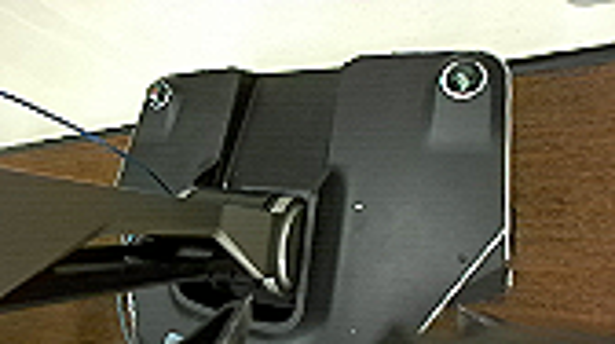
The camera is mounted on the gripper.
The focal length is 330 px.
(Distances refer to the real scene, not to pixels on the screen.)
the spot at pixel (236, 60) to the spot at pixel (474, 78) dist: 55.4 centimeters.
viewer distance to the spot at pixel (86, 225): 21.3 centimeters.
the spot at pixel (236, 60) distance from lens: 79.6 centimeters.
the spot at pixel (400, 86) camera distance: 46.6 centimeters.
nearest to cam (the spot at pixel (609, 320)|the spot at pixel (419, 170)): The spot at pixel (419, 170).
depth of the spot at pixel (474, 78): 42.8 centimeters.
